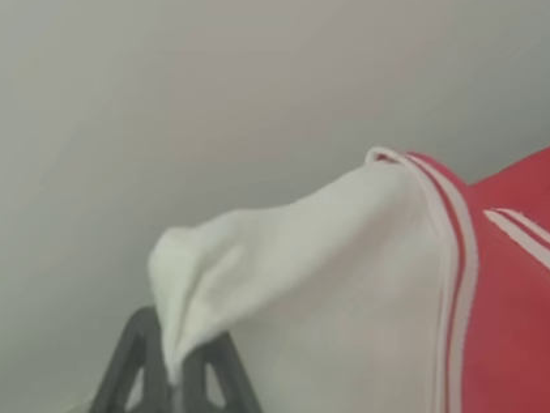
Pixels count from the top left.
**Question:** Give the depth of pixel (389, 43) relative to the camera.
Options: 706 millimeters | 454 millimeters | 1098 millimeters
**Answer:** 454 millimeters

**Question:** what is distance of pixel (323, 103) to the camera
Options: 749 millimeters | 459 millimeters
**Answer:** 459 millimeters

**Question:** What's the distance from my viewpoint to pixel (527, 21)?
Options: 487 millimeters | 1989 millimeters | 4020 millimeters | 984 millimeters
**Answer:** 487 millimeters

**Question:** Which is farther from the spot the photo was taken from, pixel (17, 346) or pixel (84, 143)?
Options: pixel (17, 346) | pixel (84, 143)
**Answer:** pixel (17, 346)

**Question:** what depth is pixel (281, 16) at
Options: 762 millimeters | 415 millimeters
**Answer:** 415 millimeters

